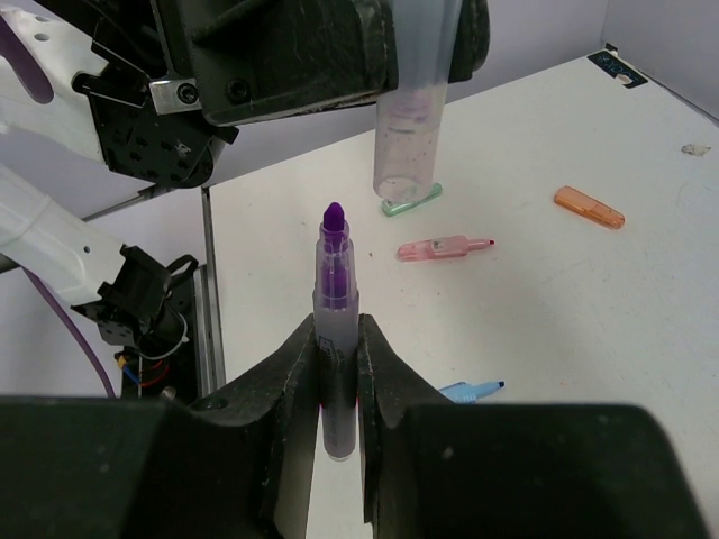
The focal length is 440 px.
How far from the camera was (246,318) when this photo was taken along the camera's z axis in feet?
1.807

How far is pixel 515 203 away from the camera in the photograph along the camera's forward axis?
0.570 m

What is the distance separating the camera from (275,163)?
72.2 centimetres

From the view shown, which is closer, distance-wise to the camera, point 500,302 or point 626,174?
point 500,302

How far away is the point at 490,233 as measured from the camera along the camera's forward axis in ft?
1.809

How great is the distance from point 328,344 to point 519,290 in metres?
0.427

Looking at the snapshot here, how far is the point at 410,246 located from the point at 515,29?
0.434 meters

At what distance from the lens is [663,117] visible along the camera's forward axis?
0.607m

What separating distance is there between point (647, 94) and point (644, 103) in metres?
0.022

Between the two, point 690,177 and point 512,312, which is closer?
point 512,312

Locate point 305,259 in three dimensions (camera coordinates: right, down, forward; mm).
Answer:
(-73, -21, 588)

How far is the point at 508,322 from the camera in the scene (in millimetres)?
475

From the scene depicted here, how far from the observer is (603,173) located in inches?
22.43

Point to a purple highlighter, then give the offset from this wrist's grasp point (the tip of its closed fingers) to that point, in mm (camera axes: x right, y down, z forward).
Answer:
(335,298), offset (1, -11, -46)

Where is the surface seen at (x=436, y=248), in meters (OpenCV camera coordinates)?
(0.093, -0.033, 0.538)

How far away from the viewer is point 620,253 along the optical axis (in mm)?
497

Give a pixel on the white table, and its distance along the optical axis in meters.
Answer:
[539, 314], 0.473 meters

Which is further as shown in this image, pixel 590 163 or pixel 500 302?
pixel 590 163

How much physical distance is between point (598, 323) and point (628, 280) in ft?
0.222
